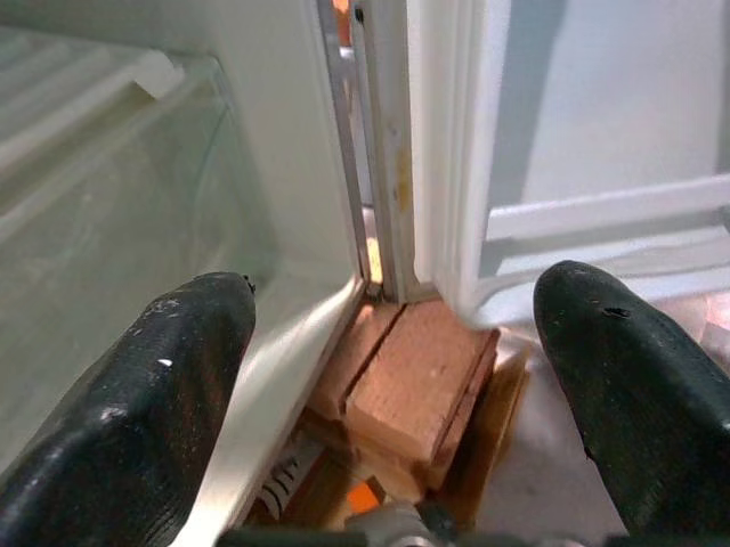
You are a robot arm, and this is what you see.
> More than 18 centimeters between the camera and pixel <690, 141>? Answer in JSON.
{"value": true}
> More than 90 centimeters between the camera and pixel <411, 429>? Answer in JSON.
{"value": false}
> More than 3 centimeters between the camera and pixel <667, 427>? Answer in JSON.
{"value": true}
> More than 18 centimeters between the camera and pixel <285, 301>? Answer in JSON.
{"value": true}
> More than 80 centimeters between the camera and pixel <281, 150>? Answer in JSON.
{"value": false}
> More than 84 centimeters between the camera and pixel <350, 432>? Answer in JSON.
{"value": false}
> I'd like the distance from the camera to pixel <323, 193>. Give it in centimetres. No need to be exact. Answer in JSON.
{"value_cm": 39}
> how far pixel <667, 427> from pixel <690, 141>
Give it in centimetres. No need to be exact. Answer in JSON.
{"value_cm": 35}
